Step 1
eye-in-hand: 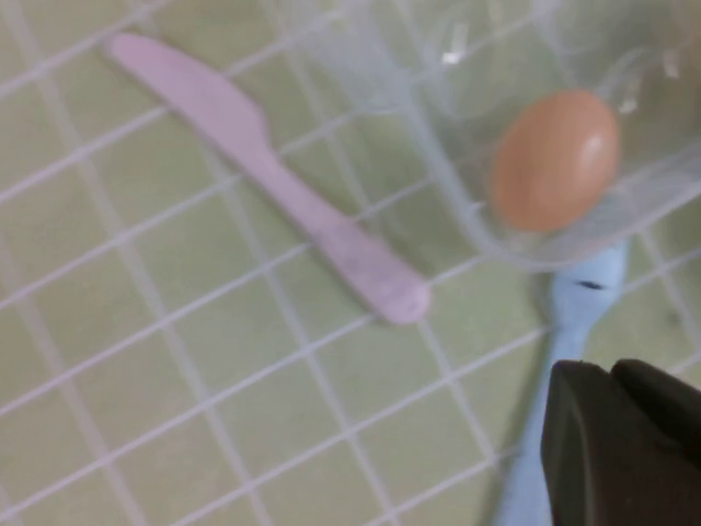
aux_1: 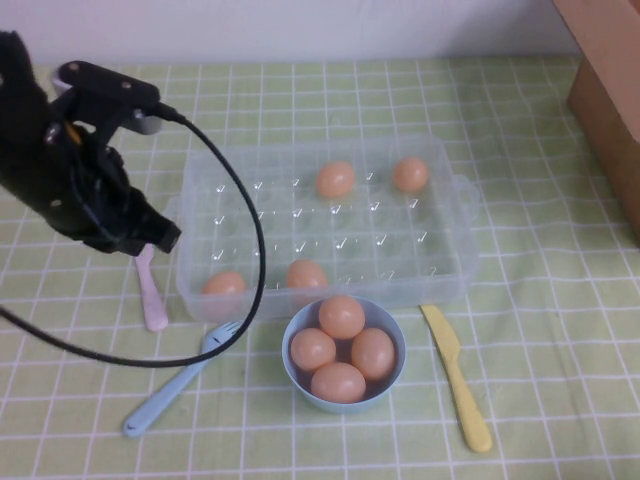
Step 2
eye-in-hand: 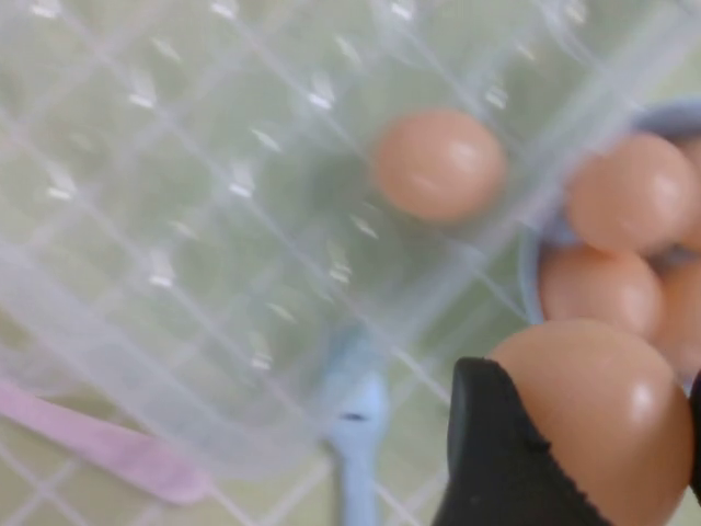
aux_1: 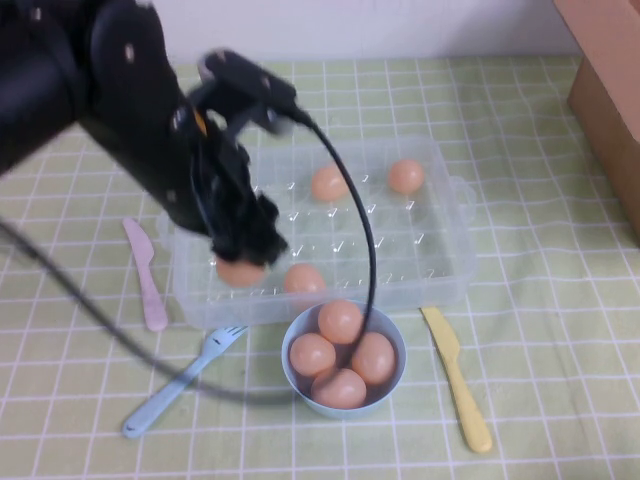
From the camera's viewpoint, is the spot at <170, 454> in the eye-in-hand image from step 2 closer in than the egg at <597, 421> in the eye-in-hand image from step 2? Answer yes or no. No
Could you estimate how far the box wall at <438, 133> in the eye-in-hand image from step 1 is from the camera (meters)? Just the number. 0.277
